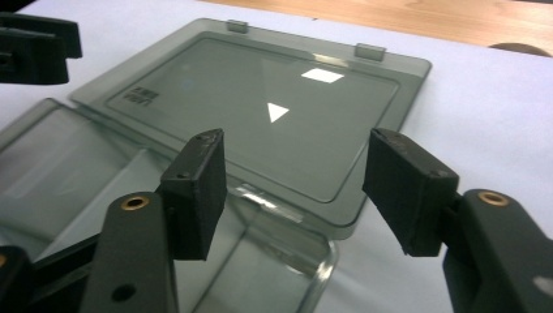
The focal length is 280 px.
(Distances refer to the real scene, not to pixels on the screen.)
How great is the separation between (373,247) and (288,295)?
4.5 centimetres

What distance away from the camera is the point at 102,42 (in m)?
0.29

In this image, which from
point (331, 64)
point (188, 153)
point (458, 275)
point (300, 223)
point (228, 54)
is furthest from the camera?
point (228, 54)

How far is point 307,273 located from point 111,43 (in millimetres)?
294

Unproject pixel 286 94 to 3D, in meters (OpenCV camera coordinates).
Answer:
(0.007, -0.043, 0.199)

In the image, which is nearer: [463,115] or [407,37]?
[463,115]

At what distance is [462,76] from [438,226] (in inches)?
5.95

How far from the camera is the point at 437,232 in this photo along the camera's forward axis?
72 mm

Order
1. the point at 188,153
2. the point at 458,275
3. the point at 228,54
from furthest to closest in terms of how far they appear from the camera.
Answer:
the point at 228,54 > the point at 188,153 > the point at 458,275

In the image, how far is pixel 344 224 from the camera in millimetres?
139

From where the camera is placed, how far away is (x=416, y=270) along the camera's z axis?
4.85 inches

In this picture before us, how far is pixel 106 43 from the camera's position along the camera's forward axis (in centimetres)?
28.9

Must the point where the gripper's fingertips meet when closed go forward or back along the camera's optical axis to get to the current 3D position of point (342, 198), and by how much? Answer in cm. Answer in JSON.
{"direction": "forward", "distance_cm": 3.4}

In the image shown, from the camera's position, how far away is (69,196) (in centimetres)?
16.0

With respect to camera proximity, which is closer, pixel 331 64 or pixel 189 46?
pixel 331 64

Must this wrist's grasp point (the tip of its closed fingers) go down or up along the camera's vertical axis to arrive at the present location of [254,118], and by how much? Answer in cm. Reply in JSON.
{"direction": "up", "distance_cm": 3.2}

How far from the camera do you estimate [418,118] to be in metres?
0.17

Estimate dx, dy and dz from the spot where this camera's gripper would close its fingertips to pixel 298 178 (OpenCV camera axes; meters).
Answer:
(0.003, 0.006, 0.046)

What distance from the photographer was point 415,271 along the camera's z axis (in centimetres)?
12.3

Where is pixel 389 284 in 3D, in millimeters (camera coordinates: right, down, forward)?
(49, 56, 122)

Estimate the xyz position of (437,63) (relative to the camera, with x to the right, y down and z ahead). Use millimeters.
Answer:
(109, -63, 191)

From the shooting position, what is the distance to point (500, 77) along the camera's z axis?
0.574ft

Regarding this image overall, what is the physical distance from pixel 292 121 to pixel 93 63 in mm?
218

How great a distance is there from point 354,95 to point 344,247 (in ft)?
0.33

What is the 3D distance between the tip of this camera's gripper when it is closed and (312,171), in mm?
49

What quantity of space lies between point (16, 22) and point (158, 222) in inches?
7.79

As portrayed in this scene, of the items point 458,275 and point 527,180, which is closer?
point 458,275
